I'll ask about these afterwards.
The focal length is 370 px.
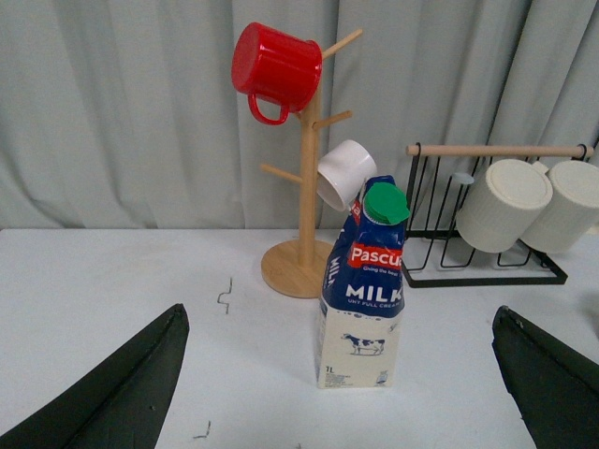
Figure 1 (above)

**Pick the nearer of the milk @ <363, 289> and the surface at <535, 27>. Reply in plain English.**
Of the milk @ <363, 289> and the surface at <535, 27>, the shallower in depth is the milk @ <363, 289>.

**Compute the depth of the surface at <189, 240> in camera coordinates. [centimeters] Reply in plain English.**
The picture puts the surface at <189, 240> at a depth of 59.9 centimetres.

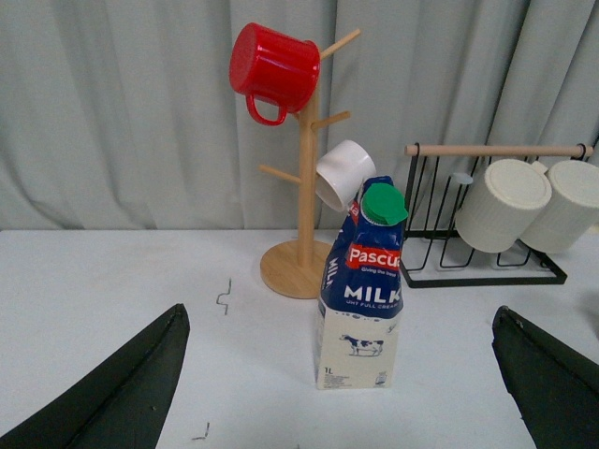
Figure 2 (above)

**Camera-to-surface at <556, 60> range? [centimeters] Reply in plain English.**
The surface at <556, 60> is at a depth of 47.3 centimetres.

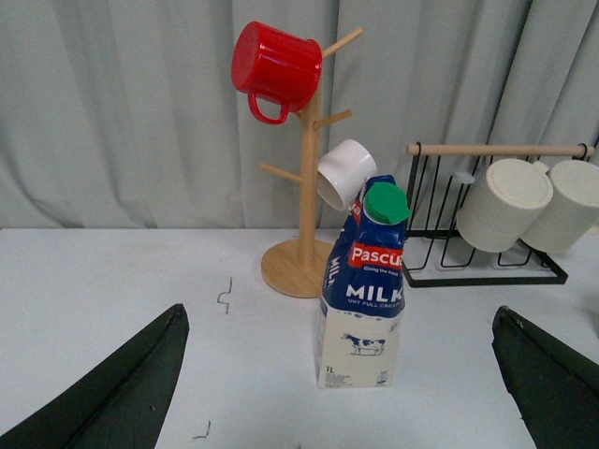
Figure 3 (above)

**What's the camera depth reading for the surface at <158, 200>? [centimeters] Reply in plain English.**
The surface at <158, 200> appears at a camera distance of 57.8 centimetres.

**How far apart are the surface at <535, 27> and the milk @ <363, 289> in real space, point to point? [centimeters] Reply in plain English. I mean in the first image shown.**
A string stretched from the surface at <535, 27> to the milk @ <363, 289> would measure 41.5 centimetres.

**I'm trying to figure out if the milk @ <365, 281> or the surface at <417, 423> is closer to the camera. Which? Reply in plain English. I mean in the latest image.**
Looking at the milk @ <365, 281> and the surface at <417, 423>, the camera sits closer to the milk @ <365, 281>.

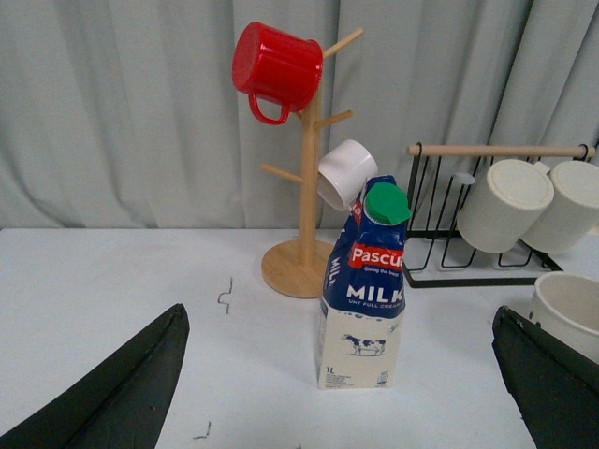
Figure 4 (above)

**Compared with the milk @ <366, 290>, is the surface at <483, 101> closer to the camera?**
no

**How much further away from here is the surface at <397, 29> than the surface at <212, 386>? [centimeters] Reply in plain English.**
Behind the surface at <212, 386>, at a greater camera distance, sits the surface at <397, 29>, by 7.2 centimetres.

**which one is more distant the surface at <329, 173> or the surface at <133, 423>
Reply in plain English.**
Between the surface at <329, 173> and the surface at <133, 423>, the one lying at greater depth is the surface at <329, 173>.

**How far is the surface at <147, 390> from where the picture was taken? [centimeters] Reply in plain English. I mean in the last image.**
Relative to the camera, the surface at <147, 390> sits at a depth of 7.8 centimetres.

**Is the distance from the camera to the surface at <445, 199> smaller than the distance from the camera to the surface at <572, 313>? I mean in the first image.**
no

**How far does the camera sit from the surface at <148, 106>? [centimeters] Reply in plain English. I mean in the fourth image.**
Relative to the camera, the surface at <148, 106> sits at a depth of 48.3 centimetres.

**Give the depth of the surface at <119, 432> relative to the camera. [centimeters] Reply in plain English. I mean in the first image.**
The surface at <119, 432> appears at a camera distance of 7.0 centimetres.

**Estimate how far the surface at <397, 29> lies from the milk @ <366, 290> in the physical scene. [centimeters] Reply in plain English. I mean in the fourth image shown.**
From the milk @ <366, 290> to the surface at <397, 29> it is 33.0 centimetres.

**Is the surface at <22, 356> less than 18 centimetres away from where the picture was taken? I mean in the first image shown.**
no

